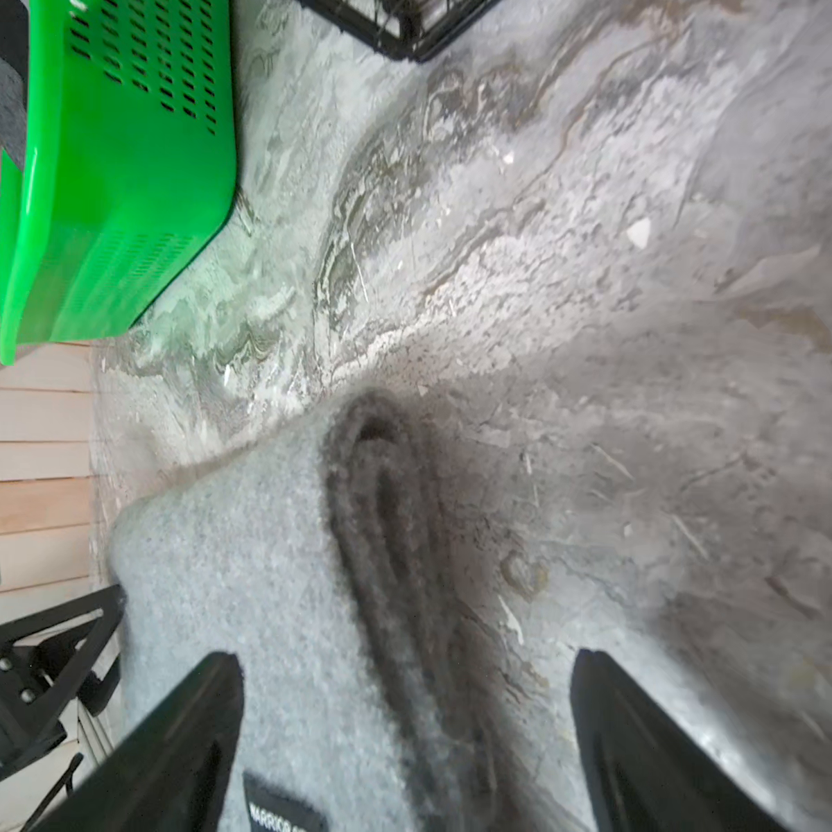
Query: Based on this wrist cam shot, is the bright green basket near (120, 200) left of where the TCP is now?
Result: Yes.
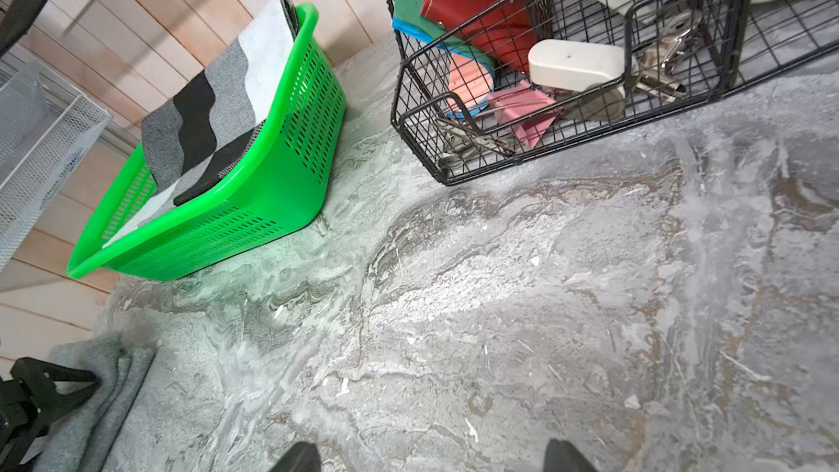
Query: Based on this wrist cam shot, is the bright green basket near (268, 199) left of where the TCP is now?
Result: Yes.
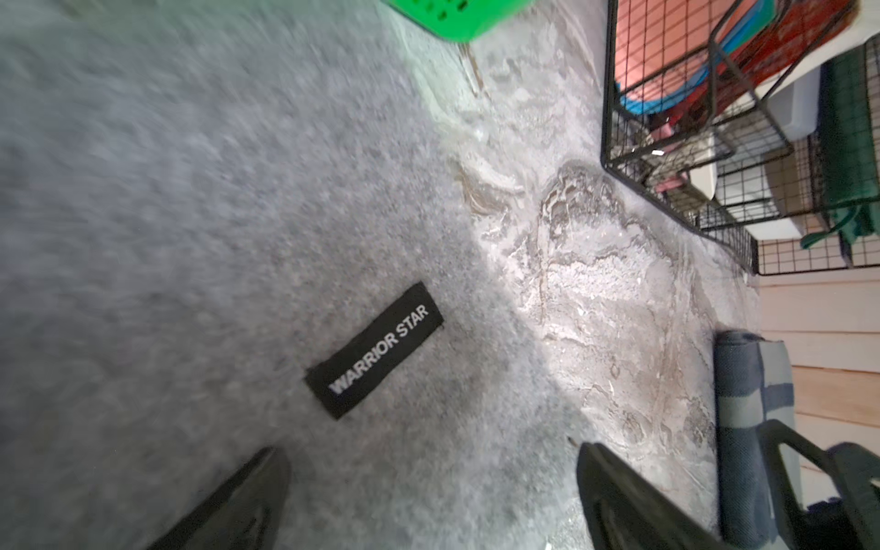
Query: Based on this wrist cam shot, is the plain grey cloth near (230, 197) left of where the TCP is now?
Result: Yes.
